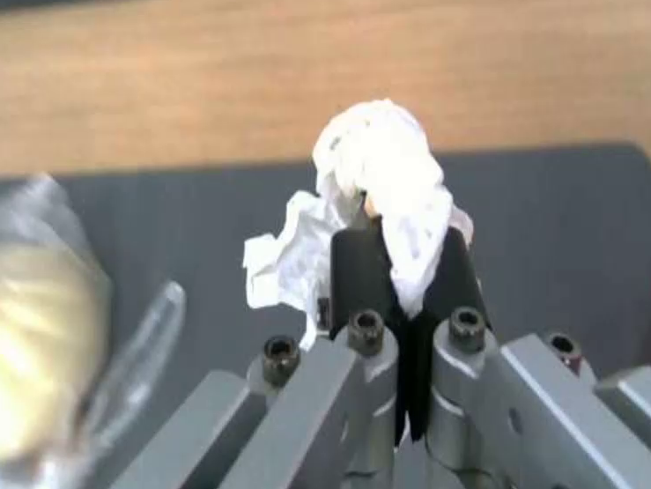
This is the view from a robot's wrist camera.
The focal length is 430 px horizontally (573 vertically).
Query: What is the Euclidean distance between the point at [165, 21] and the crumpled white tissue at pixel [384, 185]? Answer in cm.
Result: 24.7 centimetres.
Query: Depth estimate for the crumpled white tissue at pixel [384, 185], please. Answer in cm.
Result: 12.3 centimetres.
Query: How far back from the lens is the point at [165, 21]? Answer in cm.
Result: 30.4 centimetres.
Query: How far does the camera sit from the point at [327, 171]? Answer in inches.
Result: 5.4 inches.
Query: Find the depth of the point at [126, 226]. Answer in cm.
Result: 25.7 centimetres.
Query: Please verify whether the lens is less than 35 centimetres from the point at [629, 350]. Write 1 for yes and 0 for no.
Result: 1
